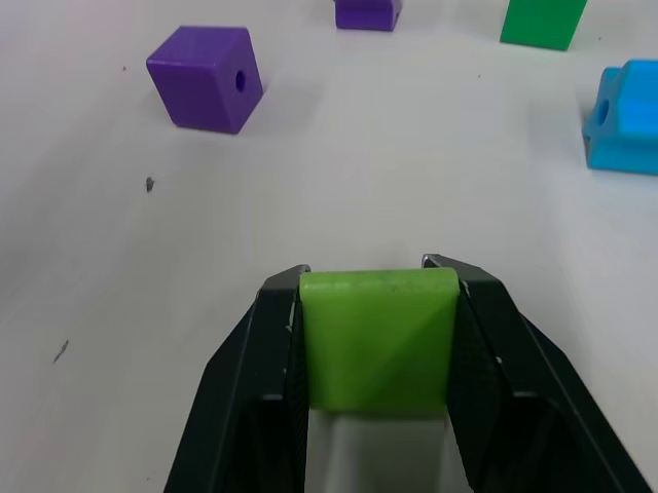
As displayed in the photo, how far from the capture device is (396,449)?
0.084 metres

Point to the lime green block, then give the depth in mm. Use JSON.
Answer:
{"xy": [377, 340], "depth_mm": 76}

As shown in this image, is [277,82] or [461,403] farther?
[277,82]

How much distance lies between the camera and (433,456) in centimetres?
8.2

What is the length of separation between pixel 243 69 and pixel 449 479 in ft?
0.466

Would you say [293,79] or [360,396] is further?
[293,79]

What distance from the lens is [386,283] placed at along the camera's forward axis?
0.074 meters

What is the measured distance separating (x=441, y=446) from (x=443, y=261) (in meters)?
0.039

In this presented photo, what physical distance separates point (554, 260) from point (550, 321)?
0.019 meters

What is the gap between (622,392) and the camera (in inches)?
3.47

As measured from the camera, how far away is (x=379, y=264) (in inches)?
4.47

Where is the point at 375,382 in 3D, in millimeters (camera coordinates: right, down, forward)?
(9, 28, 80)

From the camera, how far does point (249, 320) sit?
0.231ft

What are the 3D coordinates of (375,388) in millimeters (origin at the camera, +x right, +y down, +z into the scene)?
(10, 29, 81)

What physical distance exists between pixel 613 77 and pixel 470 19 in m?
0.090

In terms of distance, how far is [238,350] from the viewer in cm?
6.5

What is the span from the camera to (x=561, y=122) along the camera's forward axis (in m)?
0.141
